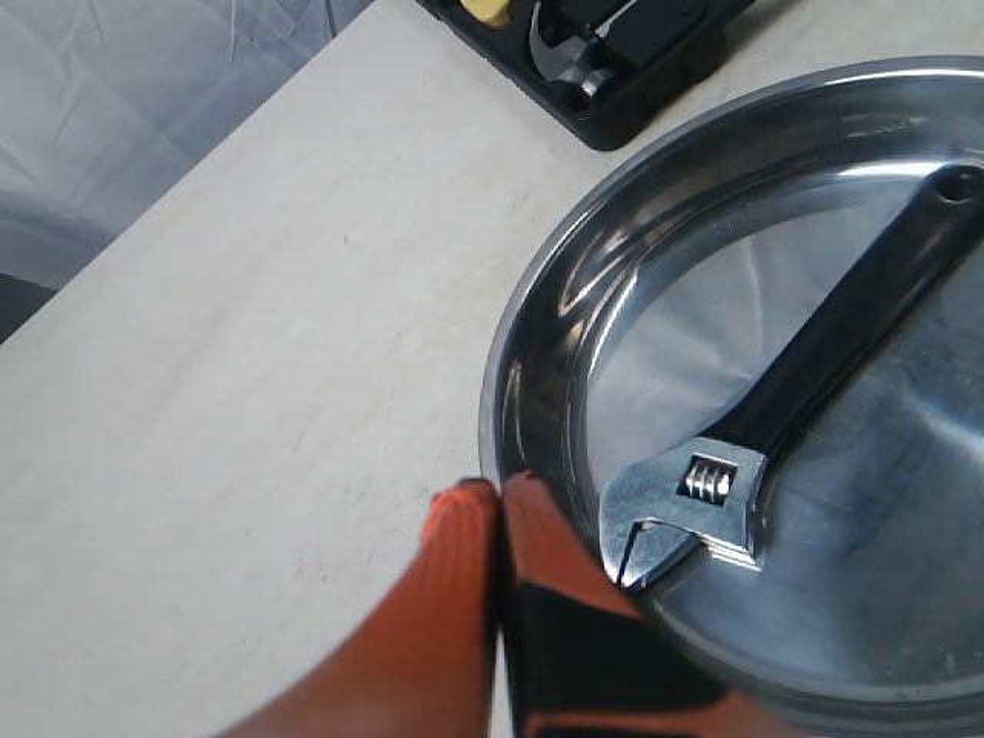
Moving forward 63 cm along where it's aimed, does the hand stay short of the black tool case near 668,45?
Nope.

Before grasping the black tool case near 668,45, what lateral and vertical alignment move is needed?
8.1 cm right, then 7.4 cm up.

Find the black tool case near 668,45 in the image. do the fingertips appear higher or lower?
Lower.

